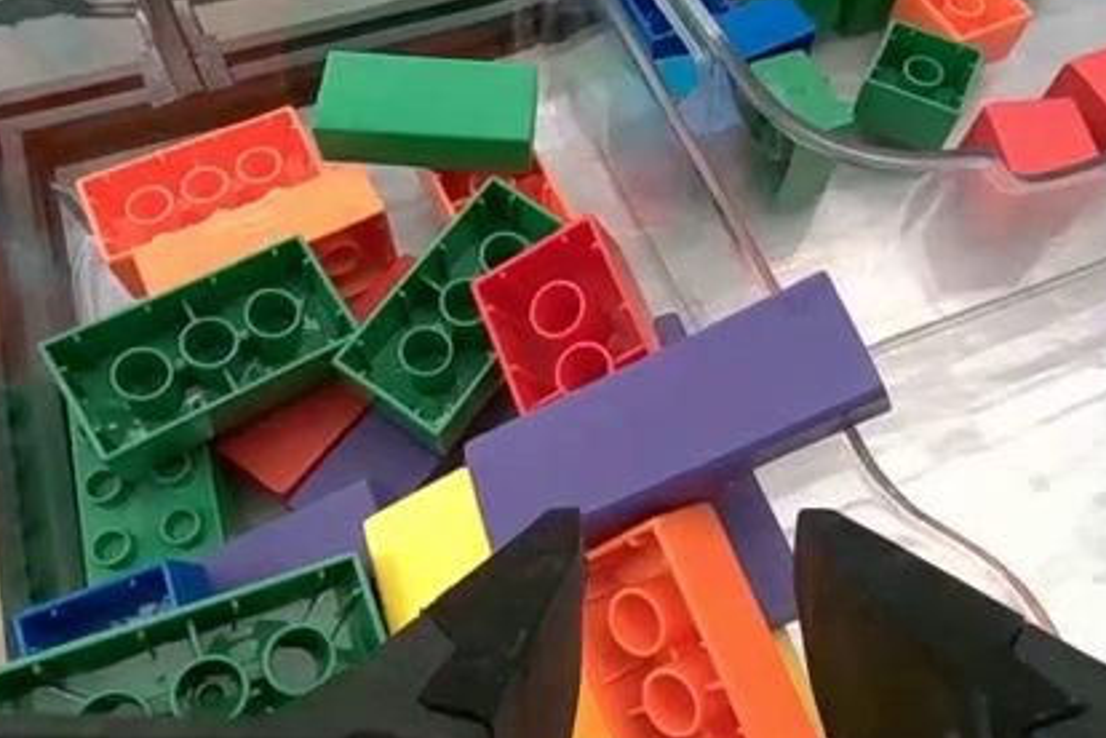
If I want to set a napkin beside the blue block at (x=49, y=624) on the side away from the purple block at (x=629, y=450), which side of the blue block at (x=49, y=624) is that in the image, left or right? left
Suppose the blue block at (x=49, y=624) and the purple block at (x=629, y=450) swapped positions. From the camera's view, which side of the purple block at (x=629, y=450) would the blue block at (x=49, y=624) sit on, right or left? right
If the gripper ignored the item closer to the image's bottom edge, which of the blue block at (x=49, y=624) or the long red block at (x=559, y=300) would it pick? the long red block
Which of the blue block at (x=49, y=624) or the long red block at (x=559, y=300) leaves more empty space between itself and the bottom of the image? the long red block
